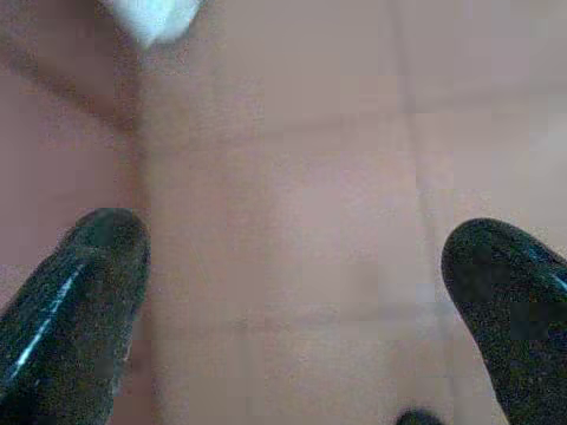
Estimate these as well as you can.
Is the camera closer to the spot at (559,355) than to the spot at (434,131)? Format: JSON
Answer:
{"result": true}
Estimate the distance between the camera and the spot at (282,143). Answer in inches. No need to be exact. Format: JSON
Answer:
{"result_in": 31}
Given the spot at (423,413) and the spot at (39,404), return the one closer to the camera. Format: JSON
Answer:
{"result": "spot at (39,404)"}
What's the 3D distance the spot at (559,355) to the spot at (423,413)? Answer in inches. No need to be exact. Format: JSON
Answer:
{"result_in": 26}
